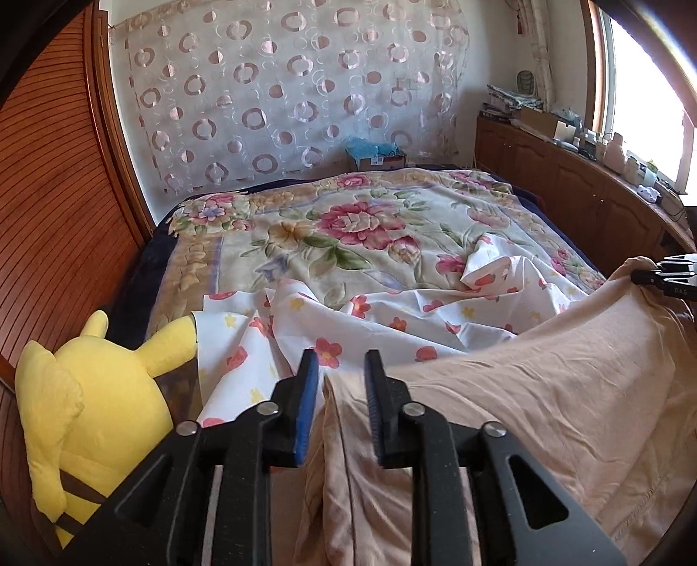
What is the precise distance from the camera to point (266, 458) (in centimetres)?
6.2

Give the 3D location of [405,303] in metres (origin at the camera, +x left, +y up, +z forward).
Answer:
(-0.127, -0.021, 0.525)

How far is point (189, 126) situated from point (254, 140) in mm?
438

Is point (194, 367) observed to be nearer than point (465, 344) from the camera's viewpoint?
Yes

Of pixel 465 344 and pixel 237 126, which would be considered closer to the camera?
pixel 465 344

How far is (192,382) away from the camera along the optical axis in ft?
1.208

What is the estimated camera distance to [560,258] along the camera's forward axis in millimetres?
630

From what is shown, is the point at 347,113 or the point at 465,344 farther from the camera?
the point at 347,113

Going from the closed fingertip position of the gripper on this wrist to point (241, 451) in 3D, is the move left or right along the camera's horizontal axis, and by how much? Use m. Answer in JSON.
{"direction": "left", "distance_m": 0.026}

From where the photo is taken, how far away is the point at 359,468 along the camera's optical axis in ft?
0.378

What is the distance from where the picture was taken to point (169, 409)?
0.989 feet

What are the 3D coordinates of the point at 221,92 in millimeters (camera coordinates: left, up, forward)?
(698, 1162, 1116)

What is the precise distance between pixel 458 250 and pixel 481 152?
151.6cm

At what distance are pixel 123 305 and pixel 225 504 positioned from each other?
68.6 centimetres

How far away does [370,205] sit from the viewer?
2.800ft

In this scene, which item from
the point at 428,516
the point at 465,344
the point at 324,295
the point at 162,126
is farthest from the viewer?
the point at 162,126

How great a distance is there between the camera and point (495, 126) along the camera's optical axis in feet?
4.440

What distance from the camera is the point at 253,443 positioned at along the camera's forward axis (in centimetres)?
6.2

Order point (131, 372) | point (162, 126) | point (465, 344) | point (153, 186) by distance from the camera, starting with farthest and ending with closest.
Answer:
point (153, 186) > point (162, 126) > point (465, 344) > point (131, 372)

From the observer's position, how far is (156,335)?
306mm

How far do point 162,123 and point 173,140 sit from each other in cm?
14.7

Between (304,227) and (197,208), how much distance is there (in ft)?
1.457

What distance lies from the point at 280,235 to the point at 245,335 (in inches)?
17.65

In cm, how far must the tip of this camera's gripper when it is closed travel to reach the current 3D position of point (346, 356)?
27.4

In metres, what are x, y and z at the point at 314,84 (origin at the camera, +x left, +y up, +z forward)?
(0.160, 1.221, 1.222)

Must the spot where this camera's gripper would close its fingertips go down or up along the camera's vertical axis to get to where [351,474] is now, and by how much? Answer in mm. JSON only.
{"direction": "down", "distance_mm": 55}

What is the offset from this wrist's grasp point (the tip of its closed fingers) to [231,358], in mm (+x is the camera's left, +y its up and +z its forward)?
(150, -55, 206)
